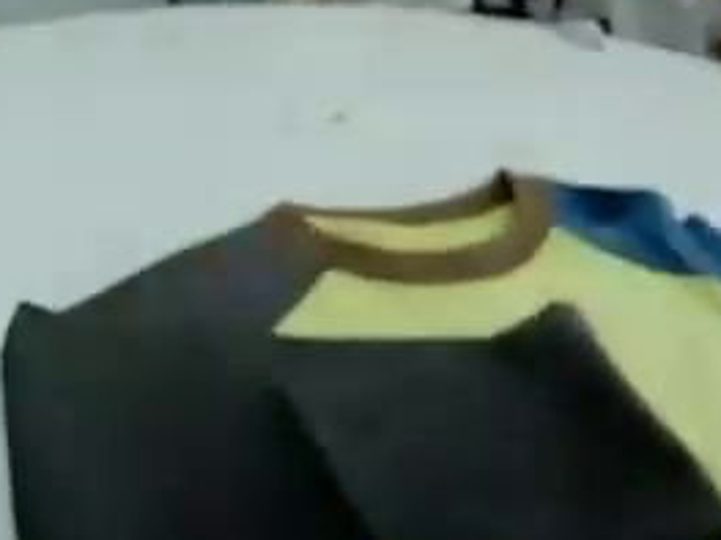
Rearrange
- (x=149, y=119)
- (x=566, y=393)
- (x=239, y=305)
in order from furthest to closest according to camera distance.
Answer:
(x=149, y=119)
(x=239, y=305)
(x=566, y=393)

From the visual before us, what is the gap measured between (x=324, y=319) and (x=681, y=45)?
1.67 meters

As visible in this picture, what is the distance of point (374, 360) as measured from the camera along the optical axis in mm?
187

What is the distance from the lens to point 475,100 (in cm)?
48.4

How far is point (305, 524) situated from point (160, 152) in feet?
0.84

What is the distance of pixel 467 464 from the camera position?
0.490ft

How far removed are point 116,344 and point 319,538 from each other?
93mm

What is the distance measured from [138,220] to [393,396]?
15.4 centimetres

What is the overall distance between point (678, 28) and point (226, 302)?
167.6 centimetres

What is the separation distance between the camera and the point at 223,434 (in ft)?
0.50

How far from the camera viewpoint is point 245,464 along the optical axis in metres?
0.14

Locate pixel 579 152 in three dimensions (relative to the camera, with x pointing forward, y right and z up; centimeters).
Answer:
(41.2, 16.3, 9.1)

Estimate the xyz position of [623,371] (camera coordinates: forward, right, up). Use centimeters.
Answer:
(19.6, 9.6, -3.6)

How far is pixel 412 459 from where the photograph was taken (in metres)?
0.15

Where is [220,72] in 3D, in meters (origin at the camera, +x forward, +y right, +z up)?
(0.480, -0.123, 0.172)

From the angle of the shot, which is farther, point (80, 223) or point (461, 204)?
point (461, 204)

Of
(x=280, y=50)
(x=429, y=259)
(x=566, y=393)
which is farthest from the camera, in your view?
(x=280, y=50)

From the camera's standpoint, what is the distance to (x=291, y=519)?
0.13 meters

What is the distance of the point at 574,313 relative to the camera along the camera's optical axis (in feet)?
0.67

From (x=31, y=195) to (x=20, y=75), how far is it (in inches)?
11.22

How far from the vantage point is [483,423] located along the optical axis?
163 millimetres

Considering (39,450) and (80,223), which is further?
(80,223)

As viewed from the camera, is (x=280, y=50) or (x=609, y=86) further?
(x=609, y=86)
